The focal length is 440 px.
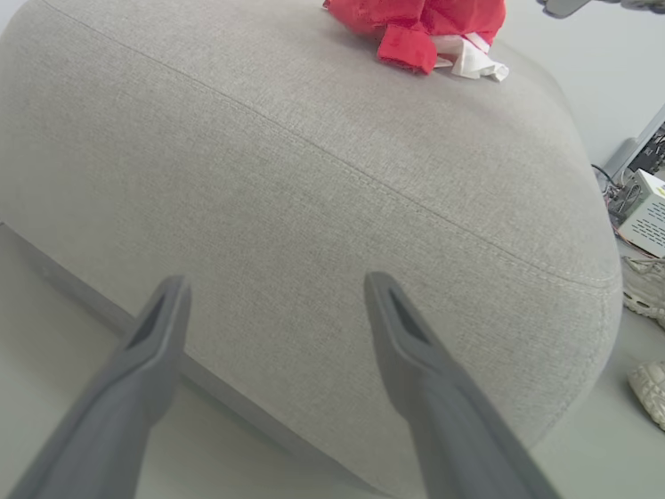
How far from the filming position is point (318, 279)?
0.963 ft

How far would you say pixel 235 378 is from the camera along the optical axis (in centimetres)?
35.6

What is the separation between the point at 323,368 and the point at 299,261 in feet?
0.274

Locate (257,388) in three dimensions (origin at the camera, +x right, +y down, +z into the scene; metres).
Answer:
(-0.061, 0.114, 0.351)

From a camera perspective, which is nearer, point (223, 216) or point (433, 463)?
point (433, 463)

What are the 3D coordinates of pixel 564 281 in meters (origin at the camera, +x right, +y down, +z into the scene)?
(0.143, 0.020, 0.281)

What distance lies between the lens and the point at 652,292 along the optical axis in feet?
3.277

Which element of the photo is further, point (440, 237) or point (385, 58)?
point (385, 58)

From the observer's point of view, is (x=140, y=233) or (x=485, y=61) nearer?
(x=140, y=233)

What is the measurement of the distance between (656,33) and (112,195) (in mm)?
1579

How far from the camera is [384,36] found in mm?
382

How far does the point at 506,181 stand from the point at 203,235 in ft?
0.706

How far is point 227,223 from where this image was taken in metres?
0.302

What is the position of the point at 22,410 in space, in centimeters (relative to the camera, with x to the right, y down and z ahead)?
(-30.8, 16.1, 39.6)

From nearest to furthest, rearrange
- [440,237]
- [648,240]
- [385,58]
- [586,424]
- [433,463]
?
[433,463] < [440,237] < [385,58] < [586,424] < [648,240]

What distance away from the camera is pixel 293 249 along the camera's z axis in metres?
0.293

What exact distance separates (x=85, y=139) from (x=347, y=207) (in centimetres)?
21.2

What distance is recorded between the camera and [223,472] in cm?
44.0

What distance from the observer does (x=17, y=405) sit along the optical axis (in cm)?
39.6

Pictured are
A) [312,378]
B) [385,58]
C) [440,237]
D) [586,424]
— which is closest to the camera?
[440,237]

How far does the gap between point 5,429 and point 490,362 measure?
1.417 ft

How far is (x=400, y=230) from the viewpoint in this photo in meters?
0.280

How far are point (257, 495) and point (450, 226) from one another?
346 millimetres
